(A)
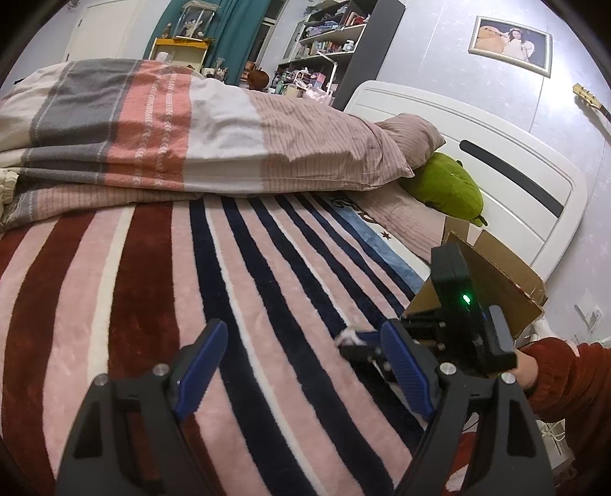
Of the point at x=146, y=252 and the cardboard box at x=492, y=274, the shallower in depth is the cardboard box at x=492, y=274.
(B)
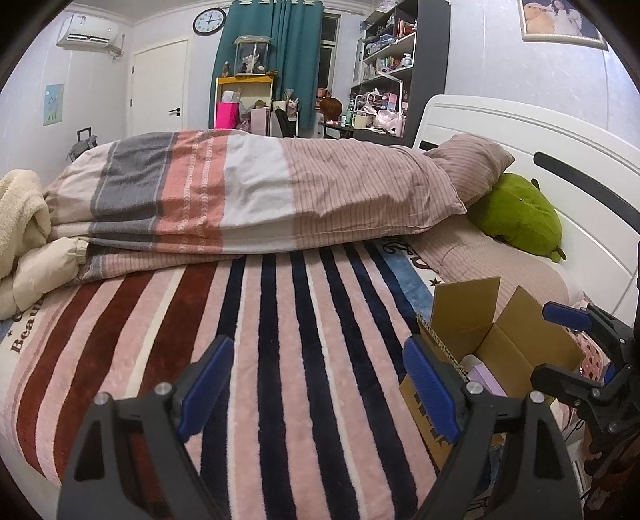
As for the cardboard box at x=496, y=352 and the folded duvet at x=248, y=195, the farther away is the folded duvet.
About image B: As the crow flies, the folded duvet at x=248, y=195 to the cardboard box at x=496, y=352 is 56.0 centimeters.
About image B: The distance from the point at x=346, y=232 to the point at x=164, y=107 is 307.1 centimeters.
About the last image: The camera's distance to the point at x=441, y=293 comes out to 25.3 centimeters.
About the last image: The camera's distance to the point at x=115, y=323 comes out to 32.5 centimeters.
